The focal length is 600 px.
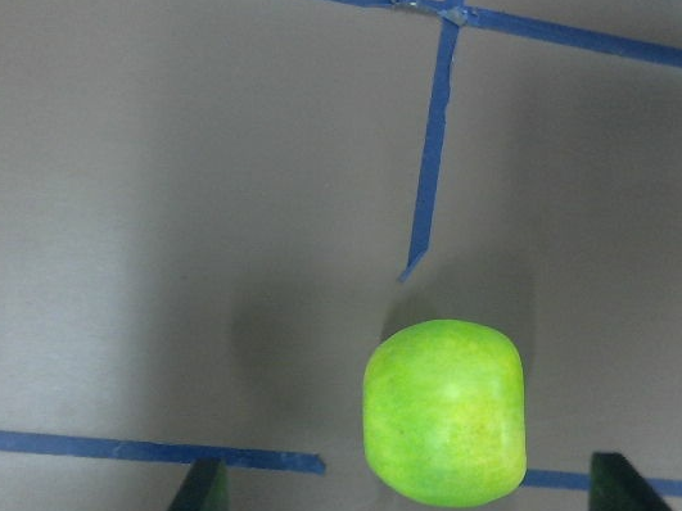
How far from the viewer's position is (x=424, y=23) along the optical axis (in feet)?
0.972

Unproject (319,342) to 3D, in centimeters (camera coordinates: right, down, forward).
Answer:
(-1.1, 4.4, 30.3)

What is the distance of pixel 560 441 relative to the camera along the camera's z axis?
1.052 feet

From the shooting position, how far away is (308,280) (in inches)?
11.83

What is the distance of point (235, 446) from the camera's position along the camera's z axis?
303 mm

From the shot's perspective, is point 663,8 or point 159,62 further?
point 663,8

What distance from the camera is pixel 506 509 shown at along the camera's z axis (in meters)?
0.321

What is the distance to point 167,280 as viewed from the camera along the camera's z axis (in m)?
0.294

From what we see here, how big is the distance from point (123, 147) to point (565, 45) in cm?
22.7

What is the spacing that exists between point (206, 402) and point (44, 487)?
0.088m

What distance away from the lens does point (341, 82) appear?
29.4 cm

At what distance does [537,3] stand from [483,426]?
0.694ft

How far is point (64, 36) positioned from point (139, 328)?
14.1 cm

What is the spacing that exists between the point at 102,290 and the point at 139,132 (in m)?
0.078

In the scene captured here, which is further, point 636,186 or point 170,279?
point 636,186

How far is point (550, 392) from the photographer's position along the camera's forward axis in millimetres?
318

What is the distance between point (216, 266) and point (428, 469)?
0.450 ft

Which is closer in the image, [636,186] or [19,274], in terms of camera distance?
[19,274]

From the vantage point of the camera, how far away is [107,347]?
0.293 m

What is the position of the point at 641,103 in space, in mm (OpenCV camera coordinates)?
(159, -81, 311)

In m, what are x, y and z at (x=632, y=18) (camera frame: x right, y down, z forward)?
(0.152, -0.124, 0.306)
